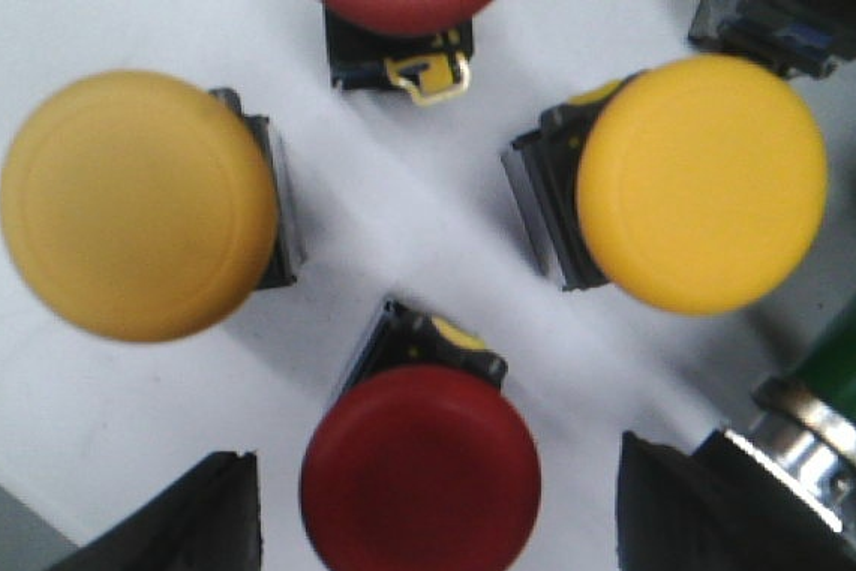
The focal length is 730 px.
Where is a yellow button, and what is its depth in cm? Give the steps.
Location: (138, 195)
Edge pixels: (0, 206), (276, 206)
Apparent span = 276 − 0 = 276 px
Actual span ≈ 3.8 cm
Distance = focal length × actual span / apparent span = 730 × 3.8 / 276 = 10.1 cm
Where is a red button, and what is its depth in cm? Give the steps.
Location: (422, 483)
Edge pixels: (302, 486), (540, 486)
Apparent span = 540 − 302 = 238 px
Actual span ≈ 3.8 cm
Distance = focal length × actual span / apparent span = 730 × 3.8 / 238 = 11.7 cm
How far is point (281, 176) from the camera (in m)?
0.162
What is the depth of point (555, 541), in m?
0.200
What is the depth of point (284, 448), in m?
0.189
